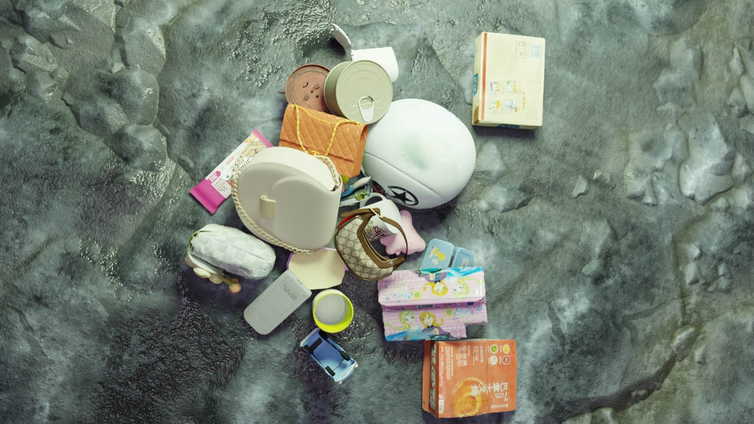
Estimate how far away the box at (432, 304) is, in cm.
115.7
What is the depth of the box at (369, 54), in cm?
119.1
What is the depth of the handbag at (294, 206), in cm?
110.2
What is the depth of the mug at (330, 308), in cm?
114.4
